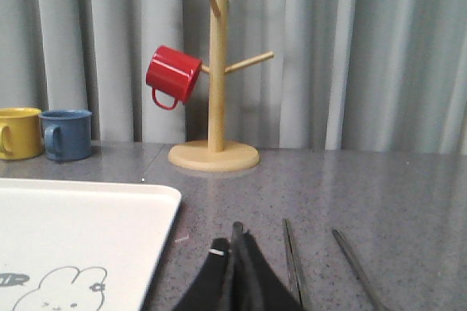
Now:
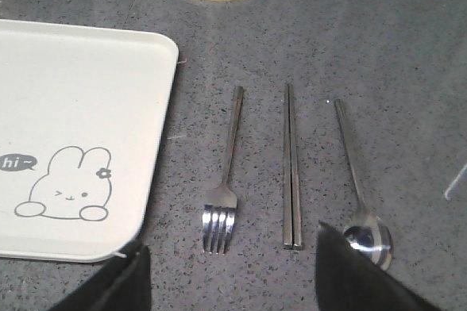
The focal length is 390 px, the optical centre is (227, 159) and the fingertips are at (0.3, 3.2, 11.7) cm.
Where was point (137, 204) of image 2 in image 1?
out of view
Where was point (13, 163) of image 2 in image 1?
[4, 280]
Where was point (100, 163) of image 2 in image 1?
[95, 279]
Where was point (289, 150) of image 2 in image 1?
[293, 265]
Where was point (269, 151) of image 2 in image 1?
[272, 268]
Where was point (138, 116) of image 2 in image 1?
[139, 243]
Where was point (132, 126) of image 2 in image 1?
[132, 251]
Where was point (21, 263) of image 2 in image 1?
out of view
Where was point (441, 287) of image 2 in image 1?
out of view
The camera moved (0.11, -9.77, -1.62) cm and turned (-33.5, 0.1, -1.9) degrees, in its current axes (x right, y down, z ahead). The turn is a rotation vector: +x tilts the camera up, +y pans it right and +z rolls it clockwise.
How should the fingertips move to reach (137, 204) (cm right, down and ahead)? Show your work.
Match in image 1: out of view, so can't triangulate
Estimated depth ≈ 29.9 cm
Right of the camera = (x - centre x) × depth / focal length = (137 - 227) × 29.9 / 390 = -6.9 cm
Down from the camera = (y - centre y) × depth / focal length = (204 - 159) × 29.9 / 390 = 3.5 cm
Offset = (right, down, depth) - fingertips = (-6.9, 3.5, 29.9) - (0.3, 3.2, 11.7) = (-7.2, 0.3, 18.2) cm
If I closed now, would that point be between the fingertips? no
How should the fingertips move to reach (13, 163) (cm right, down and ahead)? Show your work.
Match in image 1: (4, 280)
Lens distortion: small
Corrected for the turn = (4, 280) rotated by (33.5, -0.1, 1.9) degrees = (3, 38)
Disparity in y = 38 - 163 = -125 px
Pixels from centre = 38 - 159 = -121 px
Depth = (focal length × move down - pixels from centre × move ahead) / disparity = (390 × (-9.77) - (-121) × (-1.62)) / (-125) = (-3810.3 - 196.02) / (-125) = -4006.32 / (-125) = 32.1 cm
Right of the camera ≈ -17.4 cm
Down from the camera ≈ 0.3 cm
Offset = (right, down, depth) - fingertips = (-17.4, 0.3, 32.1) - (0.3, 3.2, 11.7) = (-17.7, -2.9, 20.4) cm
If I closed now, would that point be between the fingertips? no
